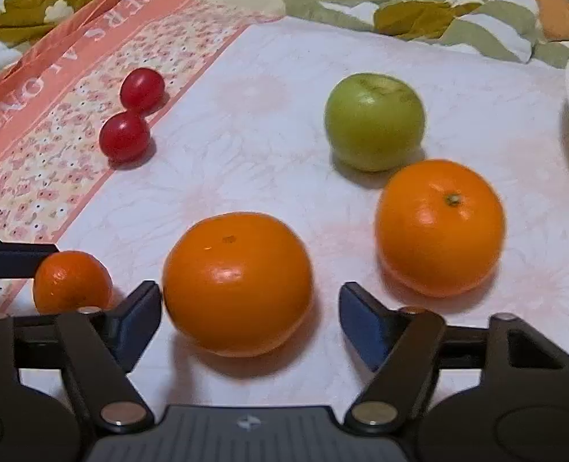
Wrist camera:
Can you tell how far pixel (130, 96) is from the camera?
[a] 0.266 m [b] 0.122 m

a

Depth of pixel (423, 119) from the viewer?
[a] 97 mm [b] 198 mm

b

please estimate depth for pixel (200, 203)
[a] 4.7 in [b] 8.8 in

b

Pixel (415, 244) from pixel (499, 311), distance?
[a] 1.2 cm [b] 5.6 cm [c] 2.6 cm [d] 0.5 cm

b

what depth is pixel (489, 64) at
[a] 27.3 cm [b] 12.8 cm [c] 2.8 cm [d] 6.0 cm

a

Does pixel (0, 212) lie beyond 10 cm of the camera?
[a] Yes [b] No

a

